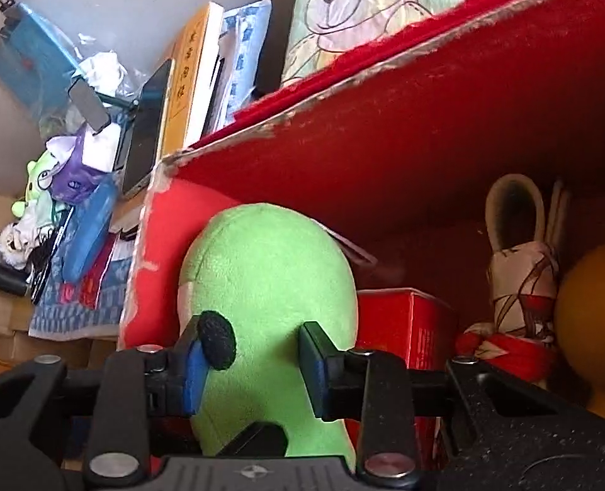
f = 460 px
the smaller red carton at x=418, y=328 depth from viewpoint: 192mm
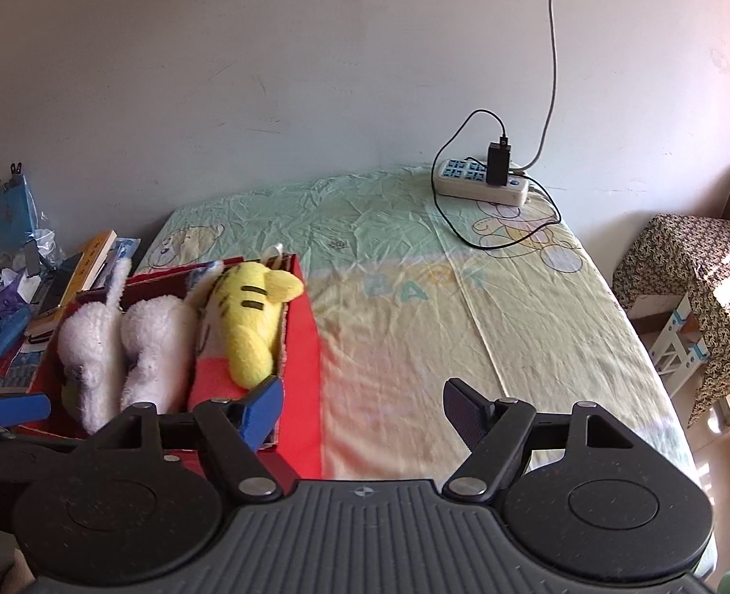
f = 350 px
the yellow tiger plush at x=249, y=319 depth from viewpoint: 248mm
